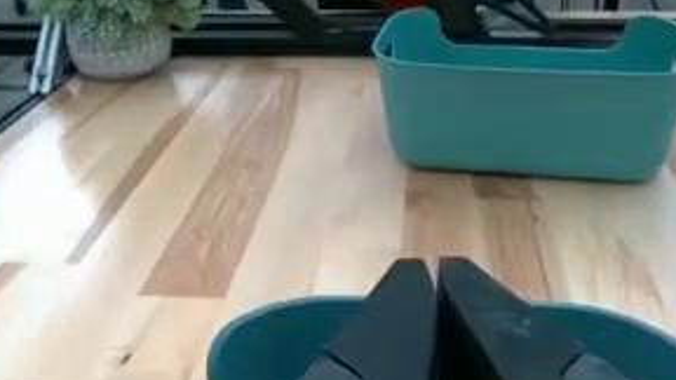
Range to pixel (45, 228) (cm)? 46 cm
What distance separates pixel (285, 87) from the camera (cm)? 67 cm
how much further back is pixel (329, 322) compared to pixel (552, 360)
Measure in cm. 17 cm
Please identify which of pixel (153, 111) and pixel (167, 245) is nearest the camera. Pixel (167, 245)
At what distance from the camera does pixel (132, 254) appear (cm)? 43 cm
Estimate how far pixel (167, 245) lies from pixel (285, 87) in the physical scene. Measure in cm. 27 cm
